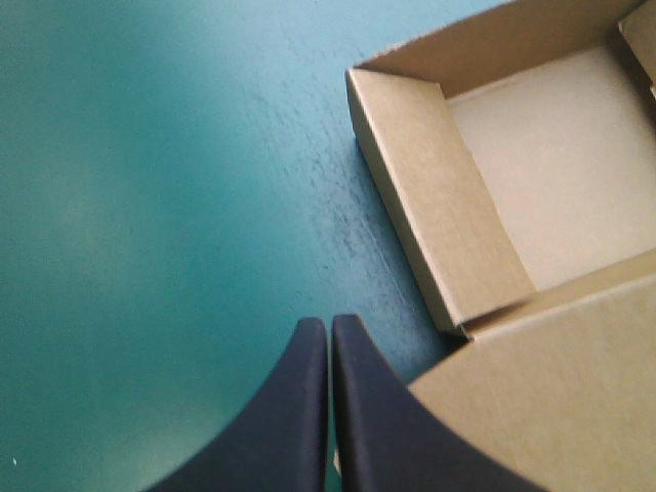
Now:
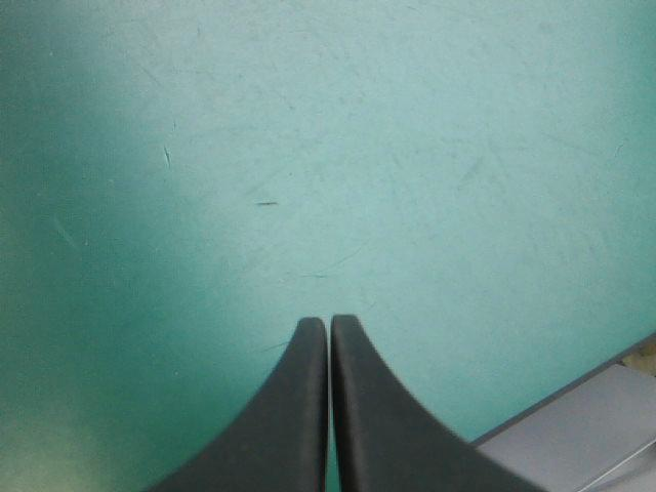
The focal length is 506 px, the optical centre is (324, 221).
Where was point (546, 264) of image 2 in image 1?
out of view
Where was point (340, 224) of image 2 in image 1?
out of view
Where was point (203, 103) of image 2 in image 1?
hidden
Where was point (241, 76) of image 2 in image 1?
hidden
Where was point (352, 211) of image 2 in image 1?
out of view
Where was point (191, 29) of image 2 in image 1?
hidden
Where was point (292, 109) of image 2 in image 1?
hidden
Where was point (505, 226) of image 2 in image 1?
out of view
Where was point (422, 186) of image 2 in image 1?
out of view
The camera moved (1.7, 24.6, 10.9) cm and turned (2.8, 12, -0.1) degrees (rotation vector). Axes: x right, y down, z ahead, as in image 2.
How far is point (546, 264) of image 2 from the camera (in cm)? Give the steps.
In image 1: out of view, so can't triangulate
Depth by eye ≈ 26.7 cm
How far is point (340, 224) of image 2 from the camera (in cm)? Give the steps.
In image 1: out of view, so can't triangulate
Depth by eye ≈ 26.0 cm
